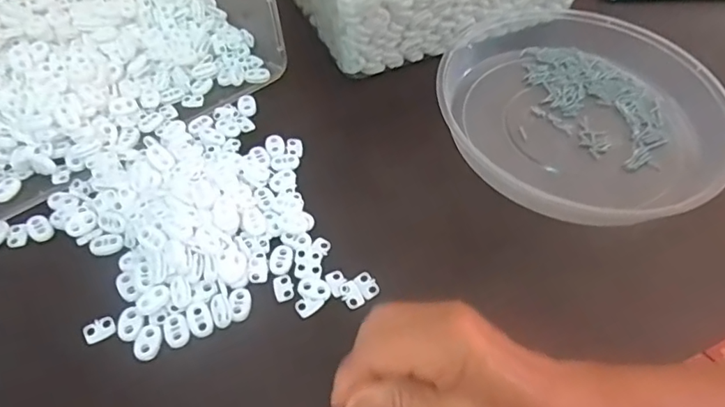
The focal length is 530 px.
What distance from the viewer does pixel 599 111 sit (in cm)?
47.2

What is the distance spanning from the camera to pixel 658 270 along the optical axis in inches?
14.96

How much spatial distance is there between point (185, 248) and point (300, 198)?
0.091 m

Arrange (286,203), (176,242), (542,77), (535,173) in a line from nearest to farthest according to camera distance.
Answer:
(176,242) → (286,203) → (535,173) → (542,77)

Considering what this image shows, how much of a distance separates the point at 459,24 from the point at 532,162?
5.90 inches

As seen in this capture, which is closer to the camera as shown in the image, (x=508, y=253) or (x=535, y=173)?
(x=508, y=253)

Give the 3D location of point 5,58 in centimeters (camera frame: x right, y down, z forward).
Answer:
(-28.0, -11.4, 41.5)

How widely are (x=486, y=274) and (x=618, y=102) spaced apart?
227mm

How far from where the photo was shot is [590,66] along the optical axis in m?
0.505

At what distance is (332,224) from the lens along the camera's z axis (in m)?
0.393

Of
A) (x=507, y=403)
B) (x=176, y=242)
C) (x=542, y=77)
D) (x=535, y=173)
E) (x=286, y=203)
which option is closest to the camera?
(x=507, y=403)

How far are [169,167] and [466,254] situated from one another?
23.0 cm

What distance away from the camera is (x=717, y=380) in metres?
0.279

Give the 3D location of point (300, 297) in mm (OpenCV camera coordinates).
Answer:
(-42, 63, 358)

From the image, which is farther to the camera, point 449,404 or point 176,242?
point 176,242

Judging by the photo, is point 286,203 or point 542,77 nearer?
point 286,203

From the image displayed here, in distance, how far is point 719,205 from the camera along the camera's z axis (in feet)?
1.304

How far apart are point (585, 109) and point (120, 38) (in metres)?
0.411

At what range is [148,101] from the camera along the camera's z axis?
448 millimetres

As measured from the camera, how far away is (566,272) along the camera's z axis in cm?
37.7

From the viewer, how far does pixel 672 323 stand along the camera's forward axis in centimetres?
36.5

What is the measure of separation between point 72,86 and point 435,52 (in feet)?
1.036

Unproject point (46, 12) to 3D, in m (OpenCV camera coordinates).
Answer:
(-0.261, -0.158, 0.437)
